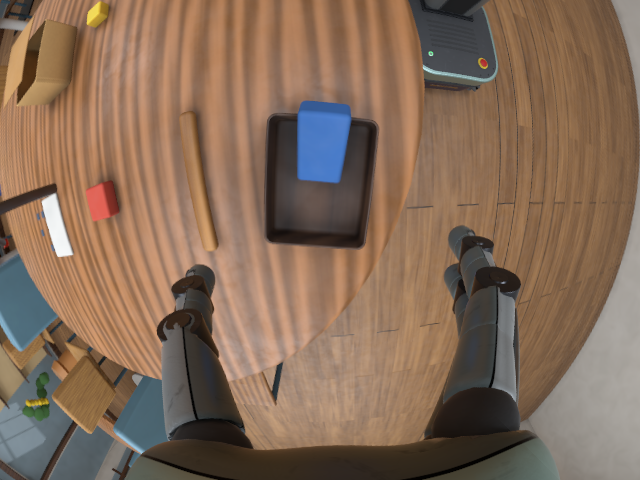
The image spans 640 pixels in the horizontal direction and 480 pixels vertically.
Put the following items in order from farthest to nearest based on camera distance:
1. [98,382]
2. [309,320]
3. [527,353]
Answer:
[527,353] > [98,382] > [309,320]

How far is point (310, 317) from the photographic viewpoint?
37.7 cm

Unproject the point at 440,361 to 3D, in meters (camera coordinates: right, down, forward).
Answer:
(0.901, 0.909, 1.491)

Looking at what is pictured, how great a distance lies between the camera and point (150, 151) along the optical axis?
11.07 inches

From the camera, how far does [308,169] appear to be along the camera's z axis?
255mm

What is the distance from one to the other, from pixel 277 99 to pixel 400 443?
3439 millimetres

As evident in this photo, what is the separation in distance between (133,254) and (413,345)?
1.59 metres

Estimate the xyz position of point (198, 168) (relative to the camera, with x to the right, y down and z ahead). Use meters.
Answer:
(-0.159, -0.093, 0.278)

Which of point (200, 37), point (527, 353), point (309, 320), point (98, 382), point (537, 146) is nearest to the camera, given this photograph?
point (200, 37)

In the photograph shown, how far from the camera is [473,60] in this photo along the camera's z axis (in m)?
0.60

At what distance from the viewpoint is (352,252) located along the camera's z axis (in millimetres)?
334

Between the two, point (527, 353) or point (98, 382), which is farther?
point (527, 353)

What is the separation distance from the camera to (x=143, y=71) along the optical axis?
0.23 meters

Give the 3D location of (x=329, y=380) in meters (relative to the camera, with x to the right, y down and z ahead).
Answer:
(0.069, 1.023, 1.552)

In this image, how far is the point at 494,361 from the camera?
3.7 cm

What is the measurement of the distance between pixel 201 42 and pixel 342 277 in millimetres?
401

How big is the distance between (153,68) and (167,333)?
38.4 centimetres

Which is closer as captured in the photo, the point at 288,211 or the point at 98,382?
the point at 288,211

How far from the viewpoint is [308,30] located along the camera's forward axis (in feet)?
0.74

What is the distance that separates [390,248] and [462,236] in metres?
1.09

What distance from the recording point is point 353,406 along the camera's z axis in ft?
5.58

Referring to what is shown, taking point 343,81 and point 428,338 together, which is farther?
point 428,338

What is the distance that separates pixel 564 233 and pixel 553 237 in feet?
0.49
